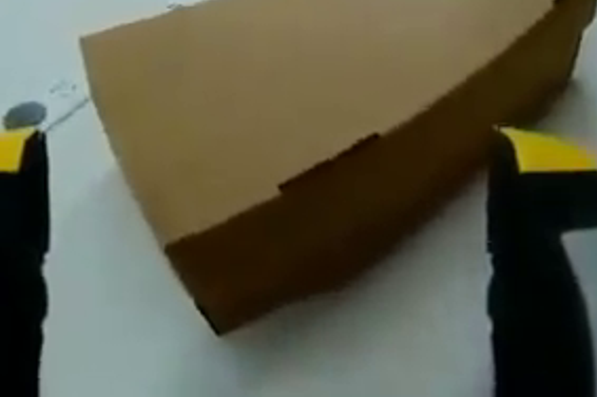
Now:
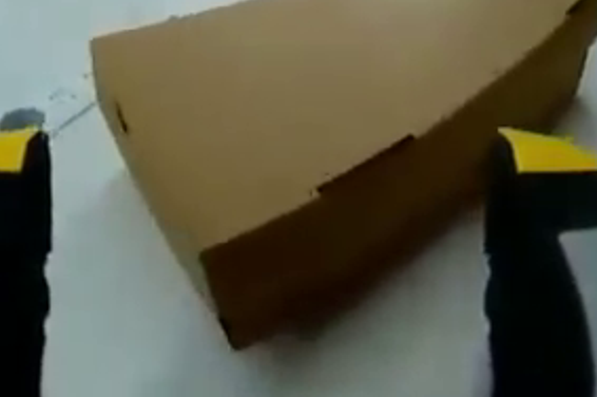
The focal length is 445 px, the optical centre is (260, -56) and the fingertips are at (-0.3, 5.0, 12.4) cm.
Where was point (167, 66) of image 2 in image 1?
[152, 63]
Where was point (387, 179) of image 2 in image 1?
[345, 180]
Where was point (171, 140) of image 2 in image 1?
[159, 135]
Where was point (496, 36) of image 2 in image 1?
[483, 23]
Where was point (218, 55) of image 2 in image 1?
[211, 48]
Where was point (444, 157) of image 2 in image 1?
[417, 153]
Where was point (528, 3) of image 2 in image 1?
out of view
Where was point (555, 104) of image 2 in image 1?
[548, 87]
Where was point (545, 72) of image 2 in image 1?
[531, 61]
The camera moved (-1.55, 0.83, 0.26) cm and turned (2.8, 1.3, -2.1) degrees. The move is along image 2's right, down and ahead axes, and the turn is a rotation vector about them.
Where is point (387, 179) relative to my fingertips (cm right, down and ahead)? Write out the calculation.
In image 1: (345, 180)
Lens distortion: too large to triangulate
Depth by eye ≈ 13.3 cm
Right of the camera ≈ 4.4 cm
Down from the camera ≈ 8.1 cm
Offset = (right, down, depth) − fingertips = (4.4, 8.1, 13.3) − (-0.3, 5.0, 12.4) = (4.7, 3.1, 0.9) cm
If I closed now, would that point be between the fingertips? no
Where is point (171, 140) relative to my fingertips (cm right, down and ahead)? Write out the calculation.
In image 1: (159, 135)
Lens distortion: too large to triangulate
Depth by eye ≈ 14.4 cm
Right of the camera ≈ -3.1 cm
Down from the camera ≈ 6.9 cm
Offset = (right, down, depth) − fingertips = (-3.1, 6.9, 14.4) − (-0.3, 5.0, 12.4) = (-2.8, 1.9, 2.0) cm
If I closed now, would that point be between the fingertips? no
